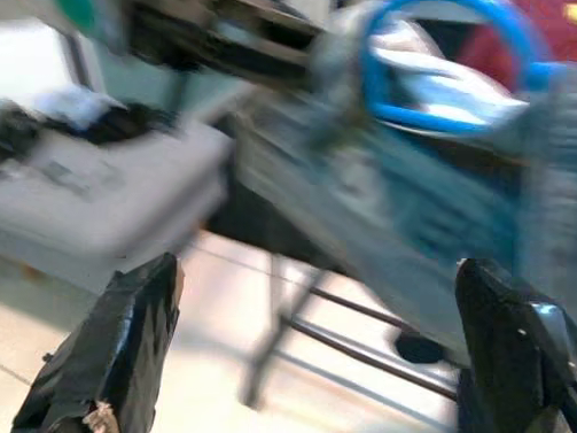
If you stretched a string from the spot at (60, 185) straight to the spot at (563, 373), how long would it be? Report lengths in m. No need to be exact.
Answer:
1.00 m.
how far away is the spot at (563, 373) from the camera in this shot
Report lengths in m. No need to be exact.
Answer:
0.07 m.
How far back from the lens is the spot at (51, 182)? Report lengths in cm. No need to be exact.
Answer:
93 cm.
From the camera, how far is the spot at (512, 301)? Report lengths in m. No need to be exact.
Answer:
0.08 m.
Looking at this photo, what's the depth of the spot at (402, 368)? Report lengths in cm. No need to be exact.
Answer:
94 cm.
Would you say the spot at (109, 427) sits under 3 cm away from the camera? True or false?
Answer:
False.
